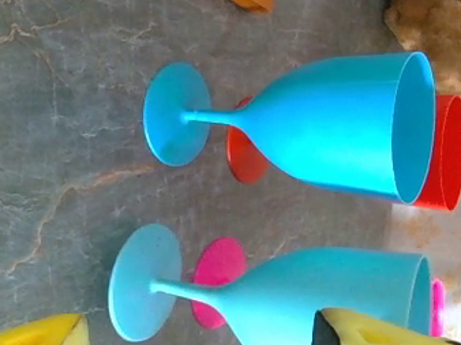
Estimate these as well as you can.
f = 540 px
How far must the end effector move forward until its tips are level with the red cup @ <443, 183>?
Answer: 27.2 cm
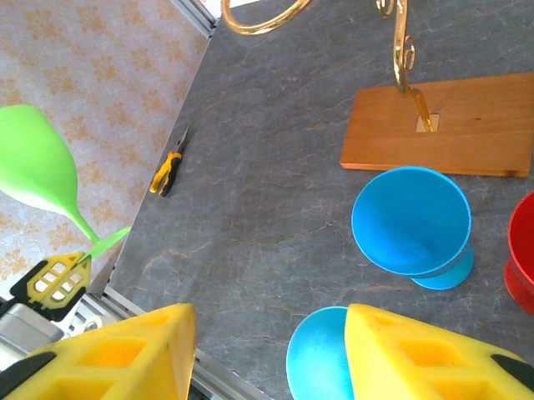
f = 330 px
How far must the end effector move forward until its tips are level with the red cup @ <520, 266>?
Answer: 10.2 cm
